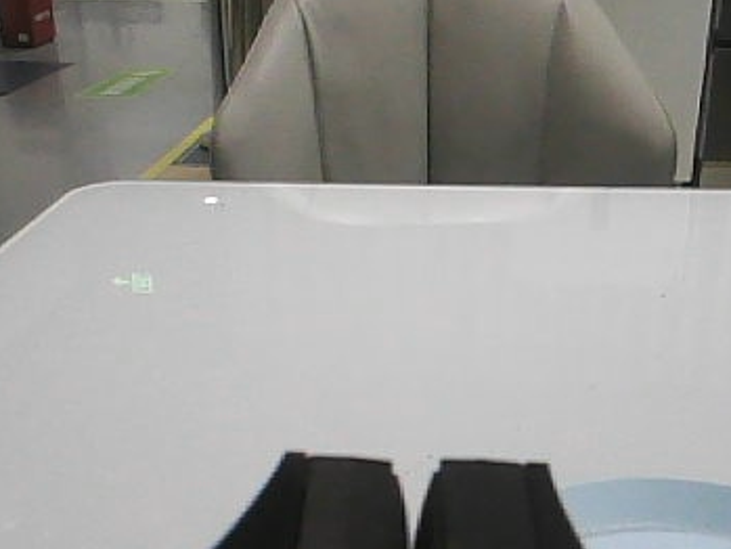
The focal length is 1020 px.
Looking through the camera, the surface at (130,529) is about 17.3 in away.
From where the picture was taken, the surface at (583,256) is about 28.8 in away.
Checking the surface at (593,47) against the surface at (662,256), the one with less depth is the surface at (662,256).
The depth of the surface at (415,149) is 45.3 in.
